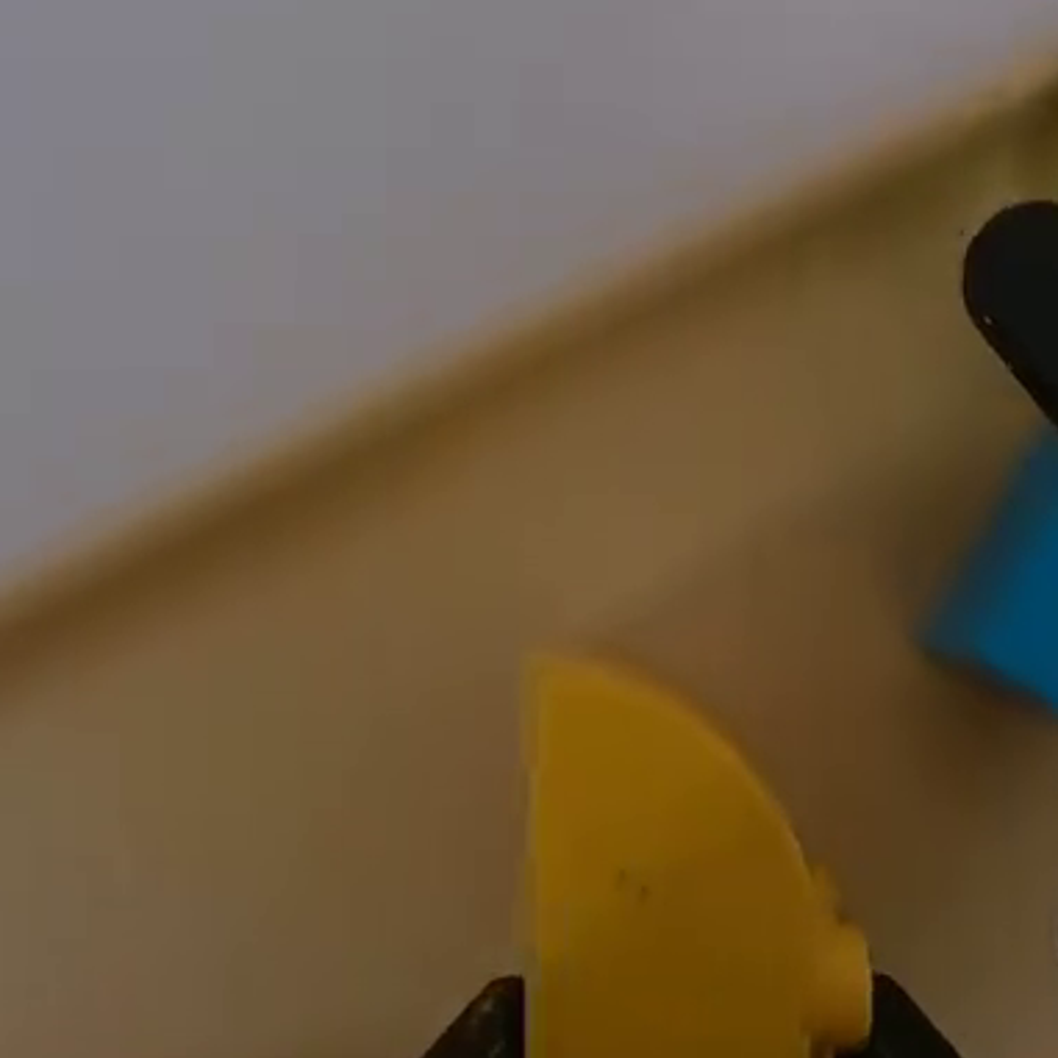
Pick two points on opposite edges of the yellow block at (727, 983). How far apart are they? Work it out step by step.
Actual size ≈ 2.5 cm
Endpoints: (531, 981), (867, 985)
Apparent size = √((867 − 531)² + (985 − 981)²) = 336 px
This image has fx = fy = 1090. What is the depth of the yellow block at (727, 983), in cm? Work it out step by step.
Distance from the camera = focal length × actual size ÷ apparent size = 1090 × 2.5 ÷ 336 = 8.1 cm
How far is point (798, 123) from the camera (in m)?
0.106
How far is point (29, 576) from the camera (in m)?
0.107
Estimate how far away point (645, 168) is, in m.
0.106
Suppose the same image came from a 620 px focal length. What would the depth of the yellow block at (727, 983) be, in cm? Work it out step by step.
Distance from the camera = focal length × actual size ÷ apparent size = 620 × 2.5 ÷ 336 = 4.6 cm
